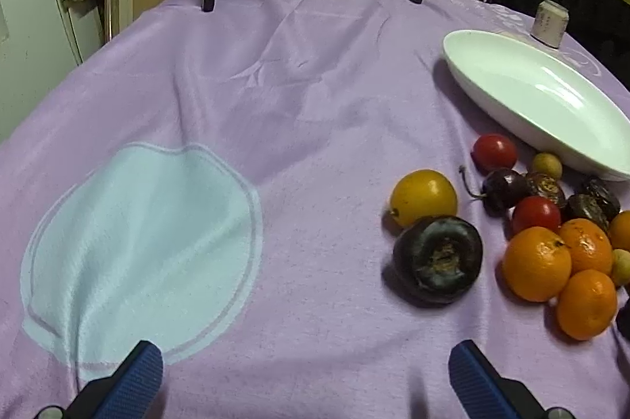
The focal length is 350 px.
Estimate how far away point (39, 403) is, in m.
0.11
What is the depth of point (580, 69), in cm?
41.6
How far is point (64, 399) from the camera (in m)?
0.11
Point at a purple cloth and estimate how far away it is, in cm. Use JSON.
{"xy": [304, 107], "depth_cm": 25.3}
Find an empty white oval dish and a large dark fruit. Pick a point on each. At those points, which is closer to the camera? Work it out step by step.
Empty white oval dish: pixel (542, 93), depth: about 31.4 cm
Large dark fruit: pixel (437, 259), depth: about 15.4 cm
Comparison: 15.4 < 31.4
Closer: large dark fruit
